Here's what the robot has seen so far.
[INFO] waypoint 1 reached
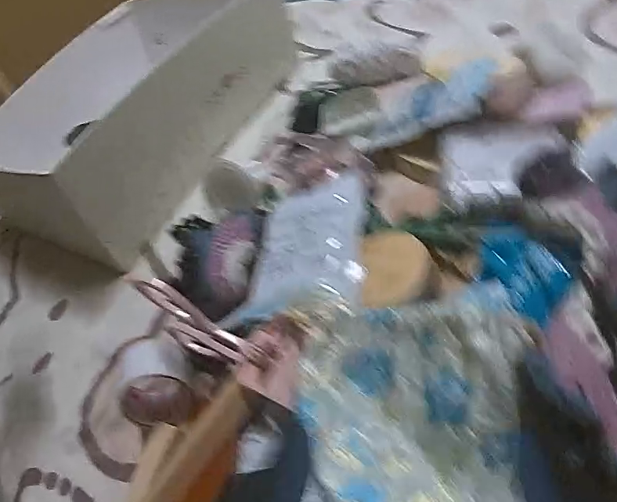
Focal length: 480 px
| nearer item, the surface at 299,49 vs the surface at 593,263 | The surface at 593,263 |
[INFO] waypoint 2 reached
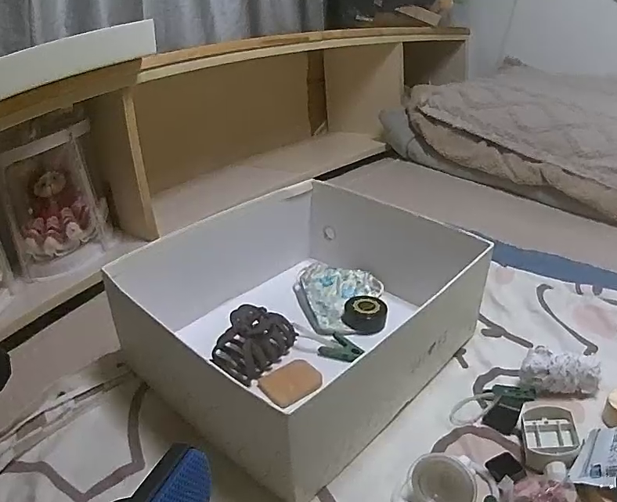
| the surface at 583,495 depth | 10.9 in |
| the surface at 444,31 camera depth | 46.5 in |
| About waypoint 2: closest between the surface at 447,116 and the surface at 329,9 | The surface at 447,116 |
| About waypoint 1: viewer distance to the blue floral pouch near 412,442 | 6.3 in |
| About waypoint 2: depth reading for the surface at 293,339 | 20.1 in |
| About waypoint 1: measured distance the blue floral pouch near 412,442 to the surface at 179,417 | 5.7 in |
